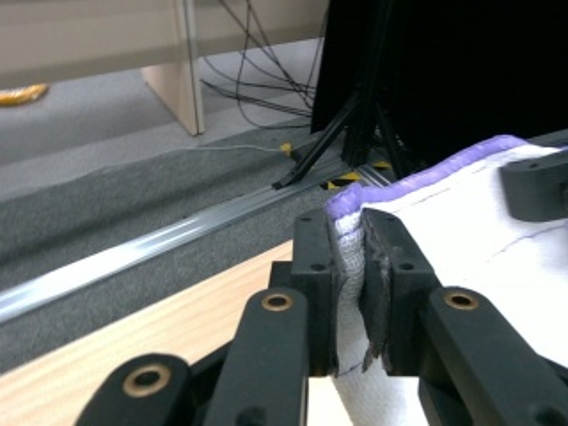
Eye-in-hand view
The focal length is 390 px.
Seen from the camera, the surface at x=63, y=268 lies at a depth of 1087 millimetres.
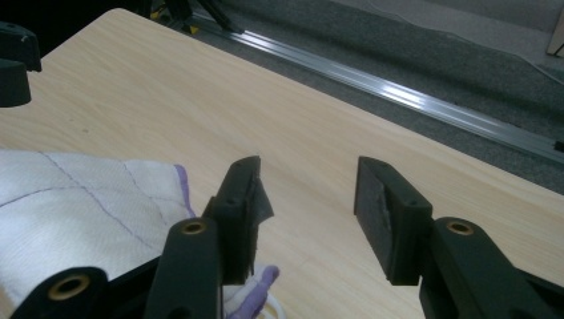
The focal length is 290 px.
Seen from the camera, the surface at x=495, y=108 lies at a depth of 1046 millimetres.
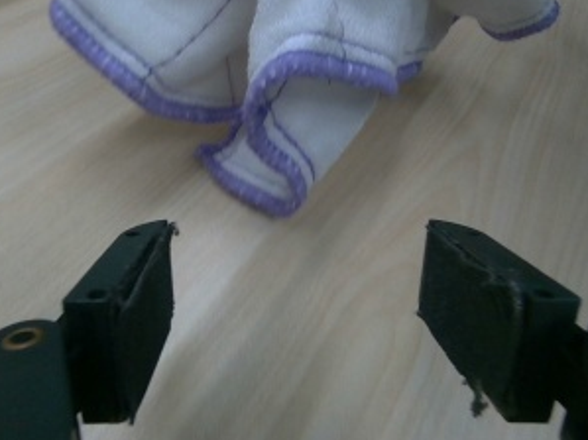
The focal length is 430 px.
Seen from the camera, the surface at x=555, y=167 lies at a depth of 200 millimetres.
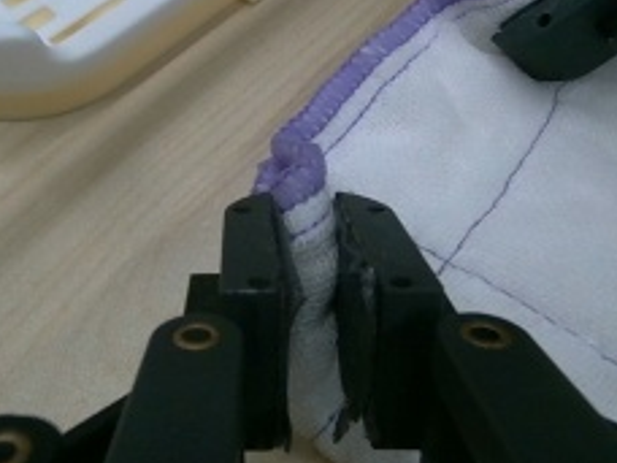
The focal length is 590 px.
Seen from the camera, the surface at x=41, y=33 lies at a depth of 124 millimetres.
